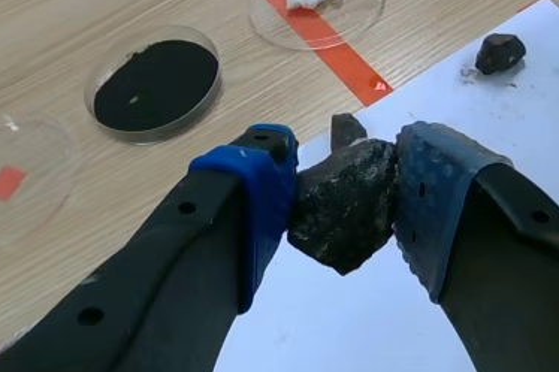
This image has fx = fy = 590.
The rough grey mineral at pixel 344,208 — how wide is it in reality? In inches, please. 1 inch
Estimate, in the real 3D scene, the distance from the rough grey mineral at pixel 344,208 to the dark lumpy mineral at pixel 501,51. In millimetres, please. 228 millimetres
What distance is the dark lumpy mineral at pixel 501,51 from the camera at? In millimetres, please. 327 millimetres
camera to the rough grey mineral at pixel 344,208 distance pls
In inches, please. 5 inches
